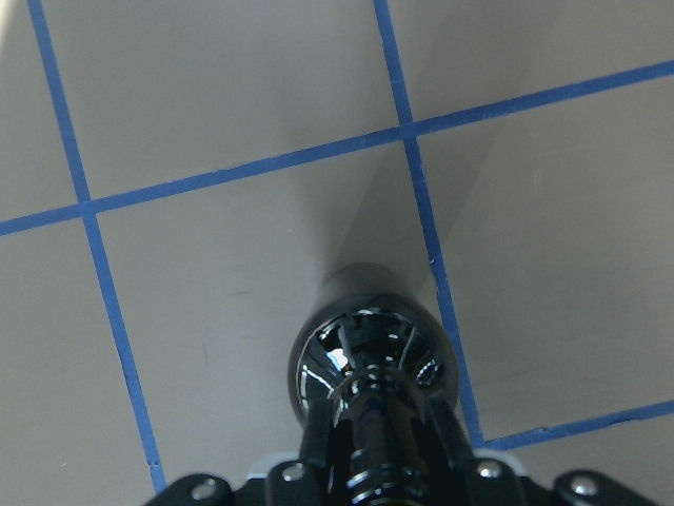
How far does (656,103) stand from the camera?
0.340 metres

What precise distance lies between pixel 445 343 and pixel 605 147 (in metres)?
0.229

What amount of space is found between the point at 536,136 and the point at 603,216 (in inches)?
2.95

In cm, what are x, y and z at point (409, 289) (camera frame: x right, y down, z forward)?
(4.9, 2.7, 35.2)

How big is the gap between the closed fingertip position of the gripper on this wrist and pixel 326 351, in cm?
4.0

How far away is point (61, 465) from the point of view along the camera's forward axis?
372mm

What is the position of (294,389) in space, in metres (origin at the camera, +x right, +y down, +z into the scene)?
(-0.019, 0.056, 0.197)

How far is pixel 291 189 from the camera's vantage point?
351 millimetres

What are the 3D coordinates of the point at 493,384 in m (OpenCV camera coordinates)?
(0.111, 0.097, 0.358)

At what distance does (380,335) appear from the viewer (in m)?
0.189

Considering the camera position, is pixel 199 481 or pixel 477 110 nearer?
pixel 199 481

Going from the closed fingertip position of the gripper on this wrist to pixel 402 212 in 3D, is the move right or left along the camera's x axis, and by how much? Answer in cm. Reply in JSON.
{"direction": "right", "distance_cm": 3.2}

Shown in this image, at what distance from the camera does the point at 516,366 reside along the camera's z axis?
1.171 ft

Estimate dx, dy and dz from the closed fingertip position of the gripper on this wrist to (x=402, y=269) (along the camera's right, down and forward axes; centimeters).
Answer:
(3.2, -4.6, 19.3)

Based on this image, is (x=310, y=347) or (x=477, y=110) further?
(x=477, y=110)

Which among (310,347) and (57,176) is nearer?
(310,347)

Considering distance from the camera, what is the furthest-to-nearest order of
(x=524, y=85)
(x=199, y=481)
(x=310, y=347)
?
1. (x=524, y=85)
2. (x=310, y=347)
3. (x=199, y=481)

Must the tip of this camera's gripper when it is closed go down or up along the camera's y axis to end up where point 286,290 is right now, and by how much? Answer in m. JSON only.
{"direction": "up", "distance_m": 0.030}

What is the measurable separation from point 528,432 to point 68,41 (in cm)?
43.8

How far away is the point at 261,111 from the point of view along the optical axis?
1.139 ft

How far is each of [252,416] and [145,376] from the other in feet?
0.279

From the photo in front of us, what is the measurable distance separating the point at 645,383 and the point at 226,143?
1.150ft

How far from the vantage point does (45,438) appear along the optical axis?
370 mm

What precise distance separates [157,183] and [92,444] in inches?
8.05

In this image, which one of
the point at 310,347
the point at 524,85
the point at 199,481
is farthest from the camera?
the point at 524,85

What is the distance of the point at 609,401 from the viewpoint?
0.357 metres

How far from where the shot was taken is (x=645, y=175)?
34.4 cm
